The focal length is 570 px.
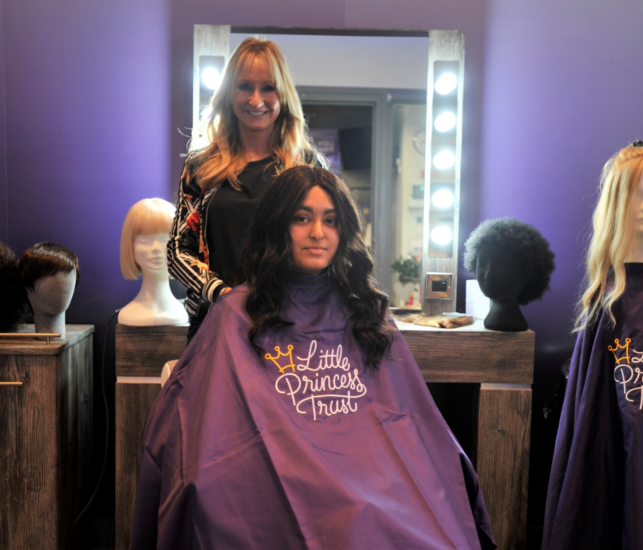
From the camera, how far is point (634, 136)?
2.06 m

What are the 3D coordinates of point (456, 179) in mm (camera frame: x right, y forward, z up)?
(542, 2279, 381)

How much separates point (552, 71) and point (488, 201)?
54 centimetres

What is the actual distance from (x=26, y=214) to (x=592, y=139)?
214 centimetres

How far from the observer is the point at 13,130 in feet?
6.97

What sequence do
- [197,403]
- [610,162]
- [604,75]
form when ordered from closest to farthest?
1. [197,403]
2. [610,162]
3. [604,75]

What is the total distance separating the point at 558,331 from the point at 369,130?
1083 millimetres

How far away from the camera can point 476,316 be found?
7.20ft

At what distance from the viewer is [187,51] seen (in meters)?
2.26

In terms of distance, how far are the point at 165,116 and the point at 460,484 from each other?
5.76ft

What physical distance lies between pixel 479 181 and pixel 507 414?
3.08 ft

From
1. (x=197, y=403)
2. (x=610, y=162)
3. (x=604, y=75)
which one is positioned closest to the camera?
(x=197, y=403)

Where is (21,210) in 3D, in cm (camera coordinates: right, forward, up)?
(-113, 214, 24)

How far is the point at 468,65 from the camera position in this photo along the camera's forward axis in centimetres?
230

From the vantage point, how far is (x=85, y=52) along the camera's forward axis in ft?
7.04

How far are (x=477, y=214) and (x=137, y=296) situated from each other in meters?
1.37

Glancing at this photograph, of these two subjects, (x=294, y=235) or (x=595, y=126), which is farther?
(x=595, y=126)

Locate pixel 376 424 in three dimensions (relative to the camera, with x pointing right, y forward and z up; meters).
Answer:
(0.12, 1.20, -0.32)

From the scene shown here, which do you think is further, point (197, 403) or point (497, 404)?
point (497, 404)

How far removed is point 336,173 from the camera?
2225mm

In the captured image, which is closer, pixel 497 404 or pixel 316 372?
pixel 316 372

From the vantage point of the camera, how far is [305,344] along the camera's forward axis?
1280mm

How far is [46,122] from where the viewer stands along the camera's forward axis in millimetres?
2127
